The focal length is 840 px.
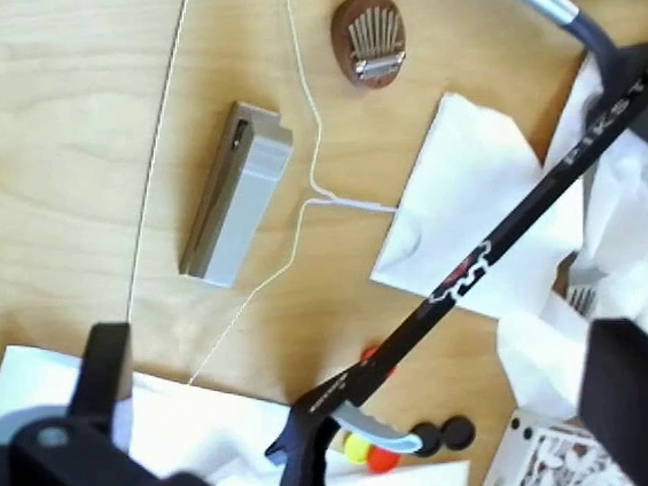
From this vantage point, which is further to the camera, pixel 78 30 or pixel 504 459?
pixel 504 459

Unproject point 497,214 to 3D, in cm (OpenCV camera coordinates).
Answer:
(13.9, -2.3, 71.9)

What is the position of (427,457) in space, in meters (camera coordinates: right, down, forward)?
(0.088, 0.189, 0.757)

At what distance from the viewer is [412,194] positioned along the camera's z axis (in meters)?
0.689

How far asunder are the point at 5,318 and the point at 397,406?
33.9 cm

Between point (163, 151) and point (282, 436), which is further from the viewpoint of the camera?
point (282, 436)

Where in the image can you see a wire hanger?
[166, 81]

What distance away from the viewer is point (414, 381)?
2.417ft

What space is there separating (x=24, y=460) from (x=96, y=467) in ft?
0.033

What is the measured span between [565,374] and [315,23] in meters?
0.364

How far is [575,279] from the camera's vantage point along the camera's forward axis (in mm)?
747

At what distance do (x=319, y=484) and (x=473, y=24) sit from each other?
1.198 ft

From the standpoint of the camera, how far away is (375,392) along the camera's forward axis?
727mm

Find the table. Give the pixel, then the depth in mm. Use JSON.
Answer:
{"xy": [51, 59], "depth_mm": 566}

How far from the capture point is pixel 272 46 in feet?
2.033

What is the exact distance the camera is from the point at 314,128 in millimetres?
647

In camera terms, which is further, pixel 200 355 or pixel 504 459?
pixel 504 459

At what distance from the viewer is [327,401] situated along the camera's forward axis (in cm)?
66.3

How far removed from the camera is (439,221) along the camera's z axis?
70.4 cm
